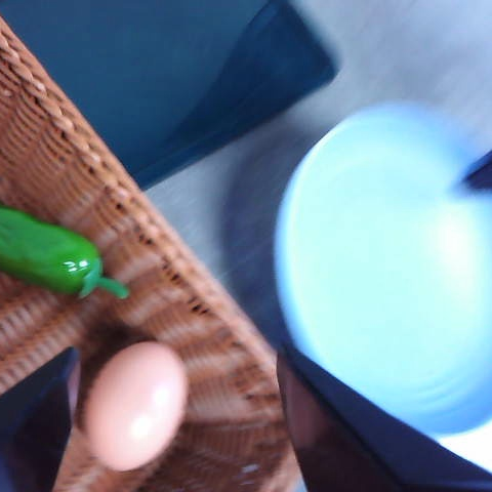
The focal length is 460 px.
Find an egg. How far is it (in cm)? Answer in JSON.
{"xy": [138, 392], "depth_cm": 21.0}
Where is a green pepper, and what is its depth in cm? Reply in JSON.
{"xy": [39, 251], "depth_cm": 22.1}
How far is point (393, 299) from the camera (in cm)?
34.0
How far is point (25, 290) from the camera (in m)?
0.245
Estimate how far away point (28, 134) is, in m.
0.240
